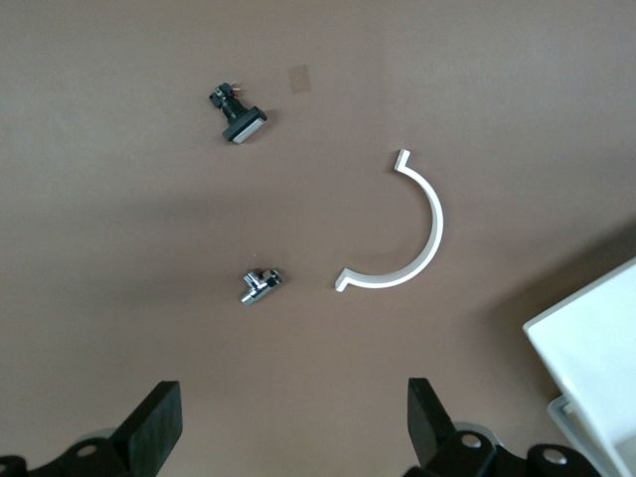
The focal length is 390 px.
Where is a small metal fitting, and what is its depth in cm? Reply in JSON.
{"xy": [261, 283], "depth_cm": 49.8}
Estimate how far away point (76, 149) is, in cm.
47.2
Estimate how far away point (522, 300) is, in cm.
51.6
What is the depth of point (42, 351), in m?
0.548
